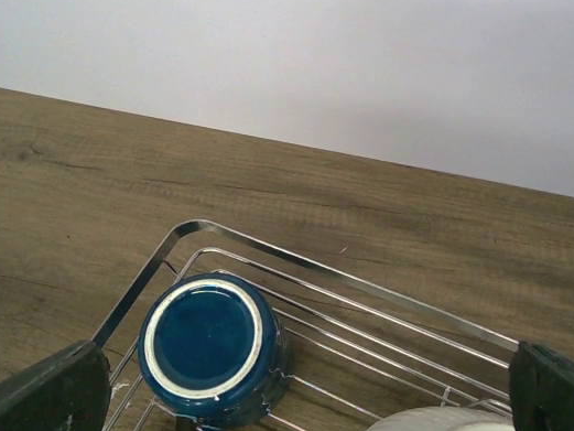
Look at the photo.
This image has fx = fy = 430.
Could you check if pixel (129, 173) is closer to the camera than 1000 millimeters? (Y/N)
Y

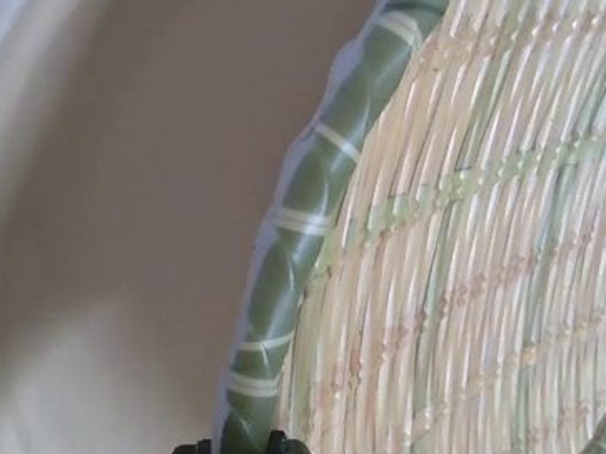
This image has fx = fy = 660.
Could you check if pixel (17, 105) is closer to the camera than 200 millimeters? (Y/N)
Y

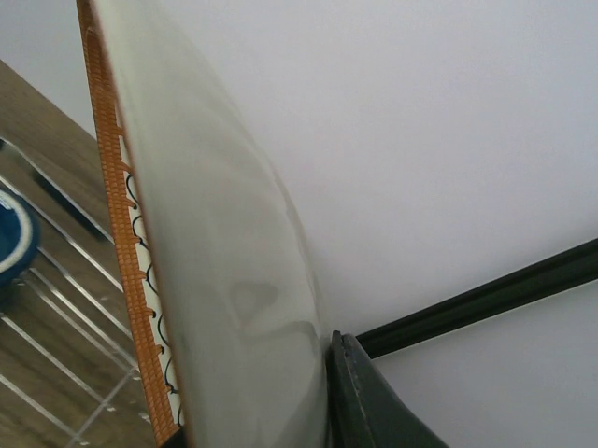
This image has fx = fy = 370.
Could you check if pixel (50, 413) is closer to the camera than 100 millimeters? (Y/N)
N

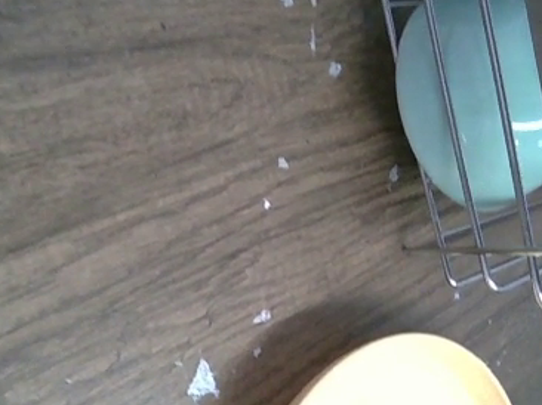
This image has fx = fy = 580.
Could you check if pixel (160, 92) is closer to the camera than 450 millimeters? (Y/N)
Y

